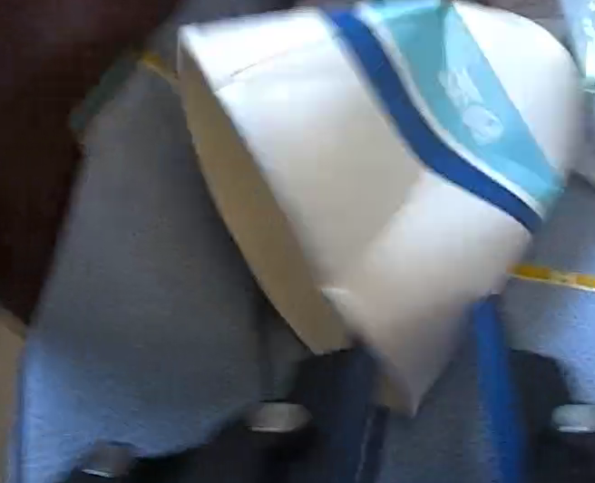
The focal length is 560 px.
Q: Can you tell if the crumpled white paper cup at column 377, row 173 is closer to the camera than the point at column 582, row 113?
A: yes
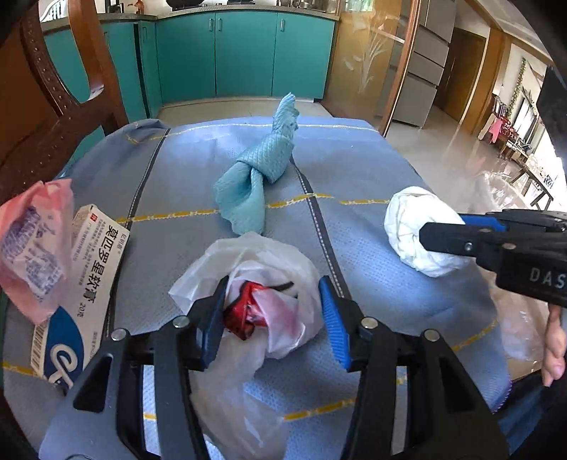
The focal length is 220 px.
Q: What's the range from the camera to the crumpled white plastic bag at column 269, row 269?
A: Approximately 101 millimeters.
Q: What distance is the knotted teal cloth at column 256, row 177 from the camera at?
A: It's 177 millimeters away.
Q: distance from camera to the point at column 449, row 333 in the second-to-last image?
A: 112 millimeters, roughly.
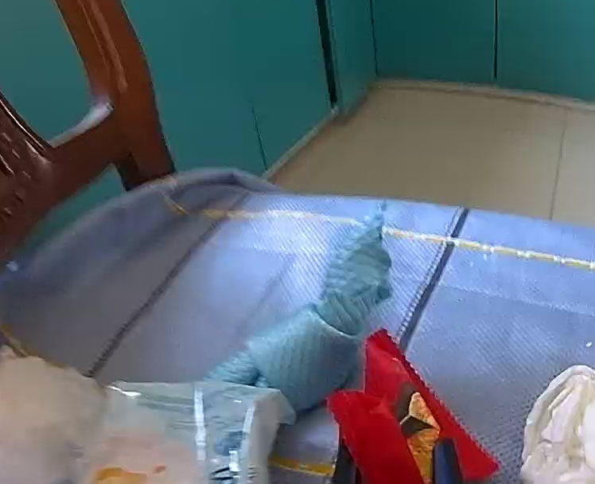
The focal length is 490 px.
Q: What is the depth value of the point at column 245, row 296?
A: About 275 millimeters.
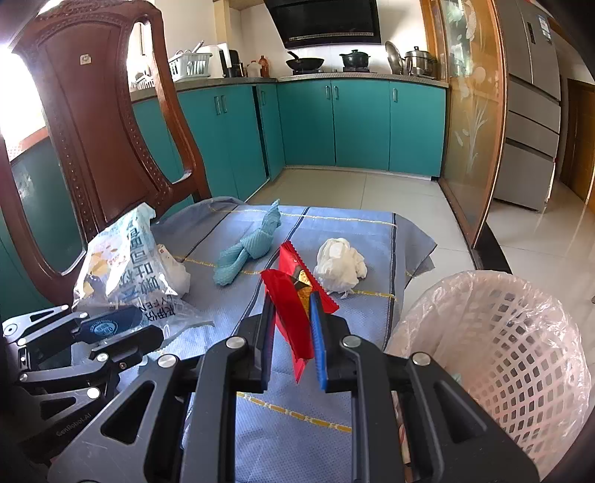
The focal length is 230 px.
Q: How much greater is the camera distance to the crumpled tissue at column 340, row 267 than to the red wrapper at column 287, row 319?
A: I'd say 134 millimeters.
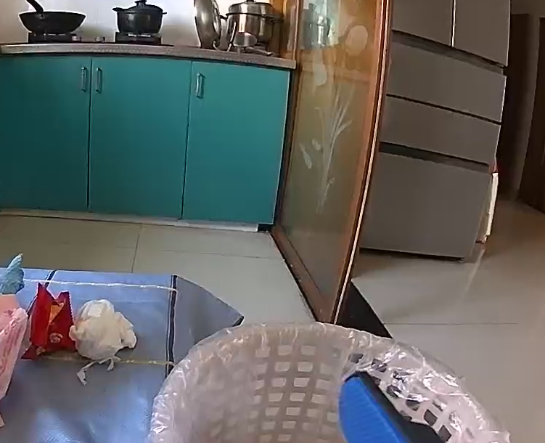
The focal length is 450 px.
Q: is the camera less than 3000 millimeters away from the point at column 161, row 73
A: yes
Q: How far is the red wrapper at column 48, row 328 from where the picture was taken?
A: Its depth is about 356 millimeters.
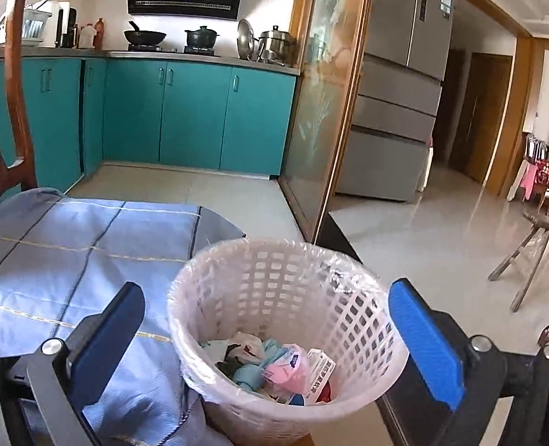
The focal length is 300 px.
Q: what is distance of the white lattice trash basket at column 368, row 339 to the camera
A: It's 371 millimeters away.
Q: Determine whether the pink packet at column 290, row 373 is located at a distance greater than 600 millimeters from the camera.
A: no
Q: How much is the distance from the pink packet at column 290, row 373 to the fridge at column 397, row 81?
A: Roughly 1937 millimeters in a straight line.
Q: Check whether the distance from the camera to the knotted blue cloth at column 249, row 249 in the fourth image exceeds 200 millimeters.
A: yes
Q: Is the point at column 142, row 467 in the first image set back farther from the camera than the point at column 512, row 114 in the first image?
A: no
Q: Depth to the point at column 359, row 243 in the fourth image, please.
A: Somewhere near 331 millimeters.
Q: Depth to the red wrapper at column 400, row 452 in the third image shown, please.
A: The depth is 105 millimeters.
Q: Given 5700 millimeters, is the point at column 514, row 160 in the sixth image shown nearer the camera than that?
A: yes
